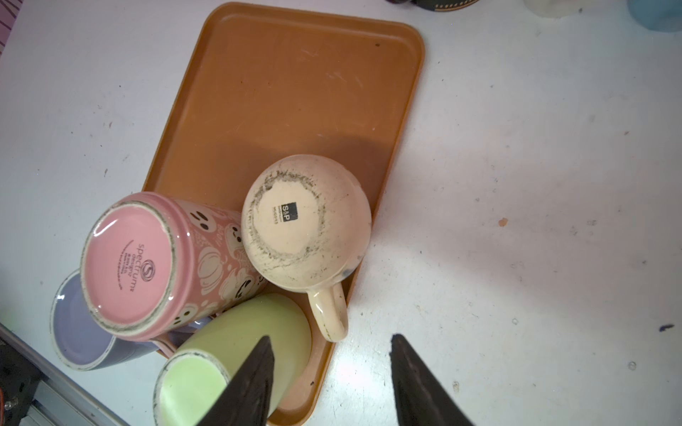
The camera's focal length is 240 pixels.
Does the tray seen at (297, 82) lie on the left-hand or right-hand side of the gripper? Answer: left
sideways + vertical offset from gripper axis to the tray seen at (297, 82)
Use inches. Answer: 1.2 inches left / 3.5 inches up
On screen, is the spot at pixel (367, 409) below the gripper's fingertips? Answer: yes
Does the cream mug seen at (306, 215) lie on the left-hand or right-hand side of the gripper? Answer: left
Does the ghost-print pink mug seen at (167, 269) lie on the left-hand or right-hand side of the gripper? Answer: left
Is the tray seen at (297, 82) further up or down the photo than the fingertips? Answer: up
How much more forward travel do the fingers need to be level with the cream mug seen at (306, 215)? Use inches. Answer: 2.9 inches
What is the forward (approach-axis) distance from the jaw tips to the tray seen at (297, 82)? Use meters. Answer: 0.238 meters
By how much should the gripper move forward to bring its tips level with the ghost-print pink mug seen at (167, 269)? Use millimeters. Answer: 50 millimeters
